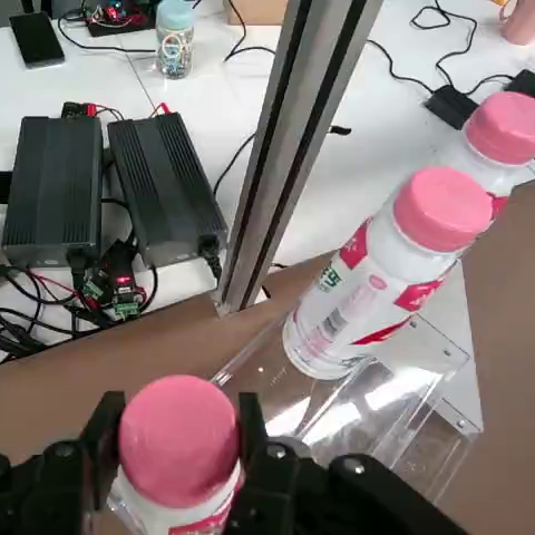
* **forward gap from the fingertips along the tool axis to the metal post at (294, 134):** 16.7cm.
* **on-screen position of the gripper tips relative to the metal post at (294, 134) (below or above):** Below.
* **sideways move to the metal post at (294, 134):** Right 6.8cm.
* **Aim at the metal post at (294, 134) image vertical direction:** Up.
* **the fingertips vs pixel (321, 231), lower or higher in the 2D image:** Lower.
